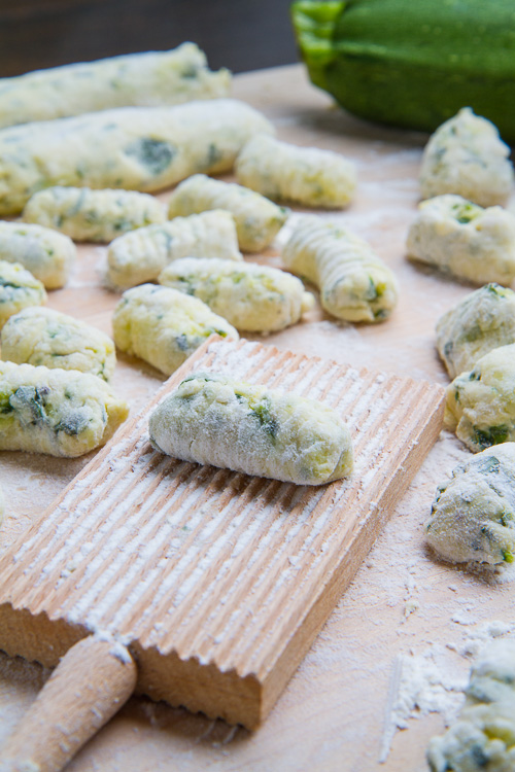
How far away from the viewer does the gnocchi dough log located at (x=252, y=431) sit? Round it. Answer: Roughly 0.28 m.
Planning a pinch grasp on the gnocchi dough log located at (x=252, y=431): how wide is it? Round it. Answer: Roughly 0.02 m.
